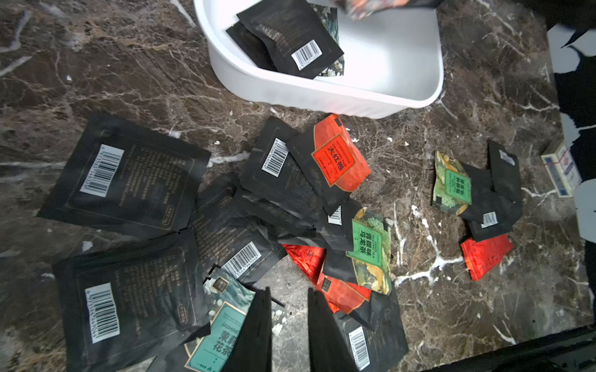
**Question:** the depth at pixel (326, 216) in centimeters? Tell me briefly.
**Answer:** The camera depth at pixel (326, 216) is 20.8 cm.

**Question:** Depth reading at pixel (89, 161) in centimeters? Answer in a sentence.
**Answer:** Seen from the camera, pixel (89, 161) lies at a depth of 15.4 cm.

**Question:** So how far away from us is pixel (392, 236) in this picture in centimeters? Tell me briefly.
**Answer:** From the lens, pixel (392, 236) is about 26.2 cm away.

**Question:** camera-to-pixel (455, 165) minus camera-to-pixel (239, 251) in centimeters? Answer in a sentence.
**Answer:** Behind pixel (239, 251), at a greater camera distance, sits pixel (455, 165), by 12.7 cm.

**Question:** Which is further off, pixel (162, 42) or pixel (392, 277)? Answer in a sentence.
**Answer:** Seen from the camera, of pixel (162, 42) and pixel (392, 277) the further one is pixel (392, 277).

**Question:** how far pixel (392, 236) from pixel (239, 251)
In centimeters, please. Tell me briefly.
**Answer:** The distance of pixel (392, 236) from pixel (239, 251) is about 17.9 cm.

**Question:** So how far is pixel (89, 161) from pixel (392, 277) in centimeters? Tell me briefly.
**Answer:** The straight-line distance between pixel (89, 161) and pixel (392, 277) is 30.5 cm.

